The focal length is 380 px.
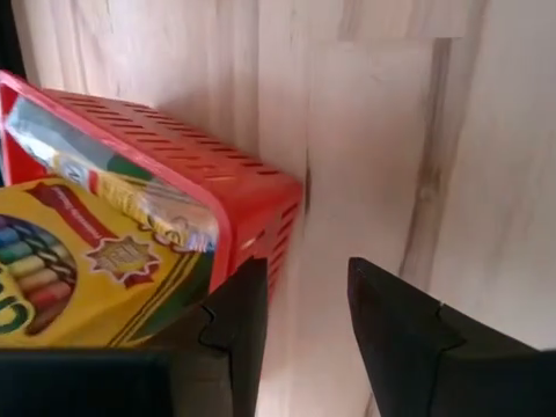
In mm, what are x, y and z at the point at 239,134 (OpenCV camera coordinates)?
(-16, -31, 157)

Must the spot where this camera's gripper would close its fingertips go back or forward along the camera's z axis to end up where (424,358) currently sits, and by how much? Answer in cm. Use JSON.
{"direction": "back", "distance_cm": 4.7}

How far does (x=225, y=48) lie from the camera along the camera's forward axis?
0.149 m

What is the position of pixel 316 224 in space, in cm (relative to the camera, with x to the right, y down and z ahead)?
(1.5, 0.6, 14.8)

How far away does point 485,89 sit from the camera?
10.3cm

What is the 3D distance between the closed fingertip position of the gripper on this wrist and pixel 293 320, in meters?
0.068

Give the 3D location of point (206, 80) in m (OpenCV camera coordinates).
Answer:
(-0.030, -0.055, 0.160)

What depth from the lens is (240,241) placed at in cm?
10.6

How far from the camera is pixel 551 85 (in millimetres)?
94

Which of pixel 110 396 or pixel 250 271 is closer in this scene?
pixel 110 396

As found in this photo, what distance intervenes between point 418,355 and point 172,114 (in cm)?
15.3

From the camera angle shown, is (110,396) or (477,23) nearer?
(110,396)

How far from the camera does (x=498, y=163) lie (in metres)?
0.106

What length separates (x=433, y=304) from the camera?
0.244 ft

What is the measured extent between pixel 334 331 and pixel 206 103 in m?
0.112

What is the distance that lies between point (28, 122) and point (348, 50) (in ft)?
0.406

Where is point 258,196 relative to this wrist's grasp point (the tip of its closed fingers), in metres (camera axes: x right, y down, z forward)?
(-0.015, -0.024, 0.007)

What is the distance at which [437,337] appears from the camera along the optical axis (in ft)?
0.203

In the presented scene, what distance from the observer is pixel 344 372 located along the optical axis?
16.1 cm

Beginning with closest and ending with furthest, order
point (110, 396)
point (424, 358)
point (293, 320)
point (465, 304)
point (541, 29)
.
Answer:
point (110, 396) → point (424, 358) → point (541, 29) → point (465, 304) → point (293, 320)

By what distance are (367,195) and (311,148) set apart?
2.7 centimetres

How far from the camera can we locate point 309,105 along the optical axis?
0.443 feet

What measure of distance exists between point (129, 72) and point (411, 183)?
148mm

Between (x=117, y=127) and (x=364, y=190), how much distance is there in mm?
89

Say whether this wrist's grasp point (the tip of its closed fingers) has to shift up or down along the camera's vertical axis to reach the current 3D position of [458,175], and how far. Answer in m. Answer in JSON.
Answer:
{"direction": "up", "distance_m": 0.030}

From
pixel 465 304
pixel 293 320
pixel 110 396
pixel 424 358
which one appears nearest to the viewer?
pixel 110 396
